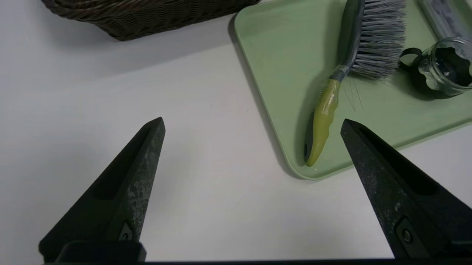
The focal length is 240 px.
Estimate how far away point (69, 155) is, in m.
0.30
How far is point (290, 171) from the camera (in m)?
0.31
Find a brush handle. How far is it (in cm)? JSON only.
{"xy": [323, 118], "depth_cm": 29.5}
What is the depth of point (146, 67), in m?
0.33
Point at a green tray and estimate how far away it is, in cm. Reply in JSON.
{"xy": [287, 28], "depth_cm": 36.0}
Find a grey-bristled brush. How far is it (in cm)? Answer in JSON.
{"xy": [371, 44], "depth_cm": 31.4}
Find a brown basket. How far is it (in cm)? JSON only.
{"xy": [130, 19], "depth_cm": 28.6}
